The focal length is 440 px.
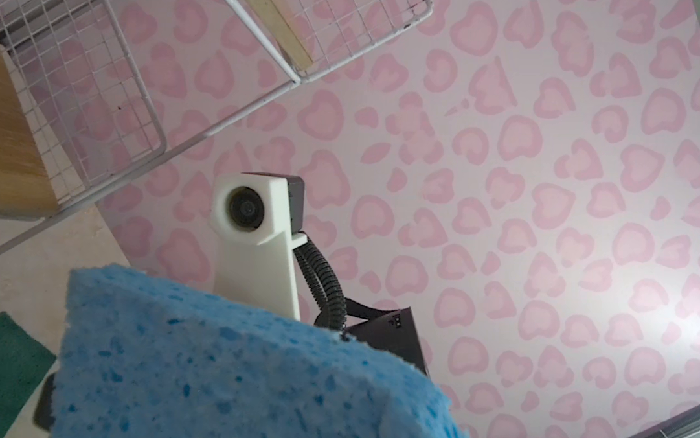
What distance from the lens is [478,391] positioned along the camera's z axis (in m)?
0.737

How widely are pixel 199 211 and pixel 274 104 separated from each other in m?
0.204

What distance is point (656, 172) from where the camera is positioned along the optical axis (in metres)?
0.651

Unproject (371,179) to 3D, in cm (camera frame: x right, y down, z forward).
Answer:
(3.8, -5.9, 70.0)

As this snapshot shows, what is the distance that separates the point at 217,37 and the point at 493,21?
0.415 meters

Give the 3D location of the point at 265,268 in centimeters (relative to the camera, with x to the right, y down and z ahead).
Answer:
(-4.3, 2.5, 23.3)

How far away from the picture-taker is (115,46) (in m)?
0.712

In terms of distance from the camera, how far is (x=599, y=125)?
650mm

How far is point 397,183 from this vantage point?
2.288ft

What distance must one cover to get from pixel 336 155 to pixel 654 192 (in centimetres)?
52.1

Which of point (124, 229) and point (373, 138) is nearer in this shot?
point (373, 138)

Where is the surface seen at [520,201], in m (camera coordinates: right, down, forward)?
(0.280, -0.027, 0.680)

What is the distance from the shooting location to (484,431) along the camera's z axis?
2.447 feet

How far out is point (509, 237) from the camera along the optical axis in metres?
0.691

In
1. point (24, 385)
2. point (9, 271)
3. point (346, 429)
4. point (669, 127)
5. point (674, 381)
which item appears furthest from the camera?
point (674, 381)

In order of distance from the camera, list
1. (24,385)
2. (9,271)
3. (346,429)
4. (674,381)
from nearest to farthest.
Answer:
1. (346,429)
2. (24,385)
3. (9,271)
4. (674,381)

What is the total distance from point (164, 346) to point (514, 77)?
66.3 centimetres

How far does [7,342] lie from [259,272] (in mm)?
368

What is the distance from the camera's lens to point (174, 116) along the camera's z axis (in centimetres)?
71.9

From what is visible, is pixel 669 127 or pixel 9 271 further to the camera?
pixel 669 127

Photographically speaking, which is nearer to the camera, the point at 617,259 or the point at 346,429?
the point at 346,429

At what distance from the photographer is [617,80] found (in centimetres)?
63.7

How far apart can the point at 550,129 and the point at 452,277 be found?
27.2 cm
